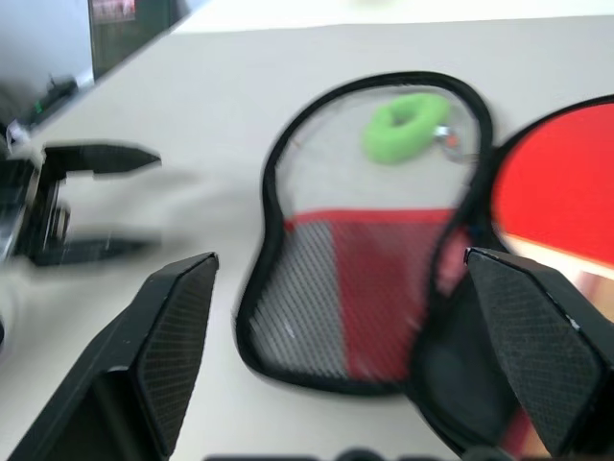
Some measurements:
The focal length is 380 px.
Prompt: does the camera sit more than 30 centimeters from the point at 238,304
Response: no

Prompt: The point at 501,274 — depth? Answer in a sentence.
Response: The depth of the point at 501,274 is 8.8 centimeters.

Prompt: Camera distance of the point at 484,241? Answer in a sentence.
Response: The camera sees the point at 484,241 at a depth of 21.9 centimeters.

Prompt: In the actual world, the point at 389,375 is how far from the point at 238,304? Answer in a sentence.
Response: The distance from the point at 389,375 to the point at 238,304 is 9.9 centimeters.

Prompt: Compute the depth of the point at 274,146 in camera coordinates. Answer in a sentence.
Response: The z-distance from the camera to the point at 274,146 is 32.8 centimeters.

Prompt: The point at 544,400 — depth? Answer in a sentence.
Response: Measured from the camera, the point at 544,400 is 7.2 centimeters away.

